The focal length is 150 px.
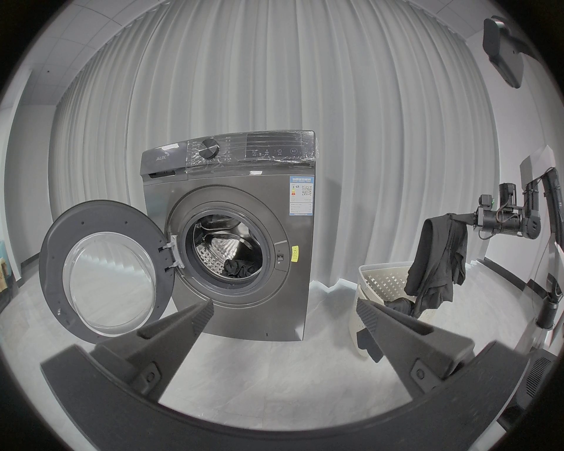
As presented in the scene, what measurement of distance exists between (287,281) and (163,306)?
18.27 inches

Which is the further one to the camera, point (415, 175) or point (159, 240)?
point (415, 175)

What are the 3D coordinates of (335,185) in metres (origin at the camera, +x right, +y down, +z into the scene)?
(0.304, -0.222, 0.816)

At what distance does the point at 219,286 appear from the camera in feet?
1.757

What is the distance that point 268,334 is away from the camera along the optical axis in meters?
0.587

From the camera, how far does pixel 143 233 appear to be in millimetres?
369

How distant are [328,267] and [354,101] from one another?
1.044 meters

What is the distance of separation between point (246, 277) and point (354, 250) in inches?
28.30

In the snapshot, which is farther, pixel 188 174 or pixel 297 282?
pixel 297 282

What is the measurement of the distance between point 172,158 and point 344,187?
801 mm

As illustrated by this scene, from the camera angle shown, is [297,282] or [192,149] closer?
[192,149]

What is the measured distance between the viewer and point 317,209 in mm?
906

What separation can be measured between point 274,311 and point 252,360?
26.7 cm

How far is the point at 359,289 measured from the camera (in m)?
0.557

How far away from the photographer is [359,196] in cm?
85.6

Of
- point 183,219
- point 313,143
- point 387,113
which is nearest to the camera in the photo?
point 313,143

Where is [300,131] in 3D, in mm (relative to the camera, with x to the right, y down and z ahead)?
(52, -255, 375)

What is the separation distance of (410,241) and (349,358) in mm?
854

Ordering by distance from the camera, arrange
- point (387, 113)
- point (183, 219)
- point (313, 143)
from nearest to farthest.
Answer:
point (313, 143) < point (183, 219) < point (387, 113)

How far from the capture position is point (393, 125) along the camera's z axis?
0.682 m

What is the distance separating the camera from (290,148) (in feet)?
1.248

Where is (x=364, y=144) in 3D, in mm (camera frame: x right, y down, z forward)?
(481, -468, 752)

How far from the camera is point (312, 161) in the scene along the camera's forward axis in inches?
15.23
